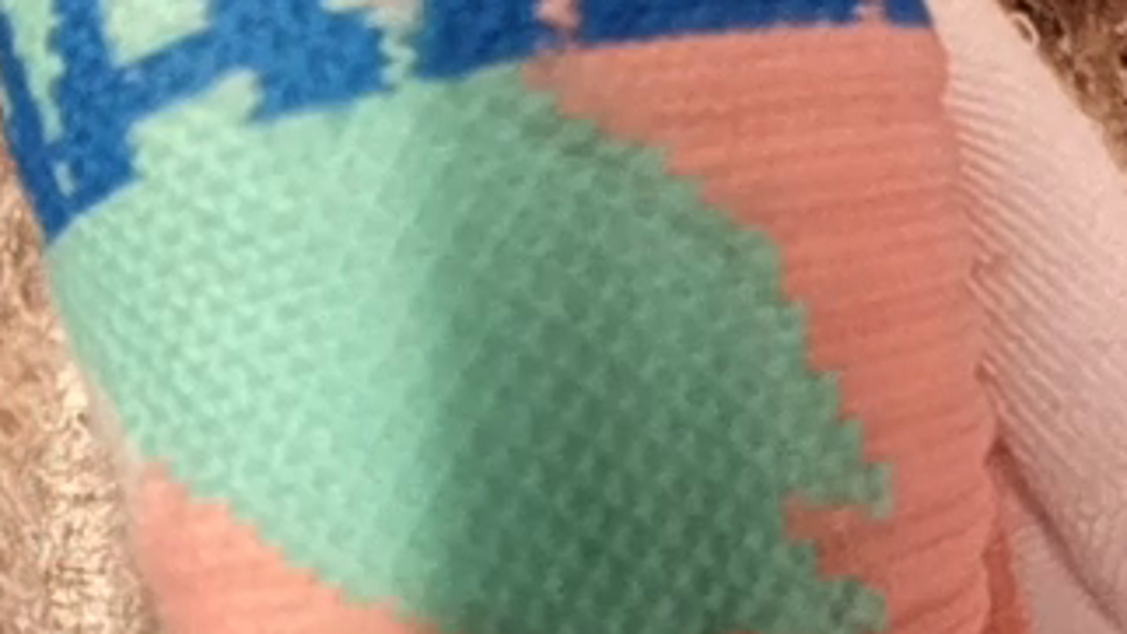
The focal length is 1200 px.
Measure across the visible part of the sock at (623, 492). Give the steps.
Physical size ≈ 4.0 cm
Opposite edges: (159, 608), (988, 401)
Size in pixels = √((988 − 159)² + (608 − 401)²) = 854 px
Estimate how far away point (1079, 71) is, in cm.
10.9
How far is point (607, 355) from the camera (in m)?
0.05
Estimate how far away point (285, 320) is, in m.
0.05
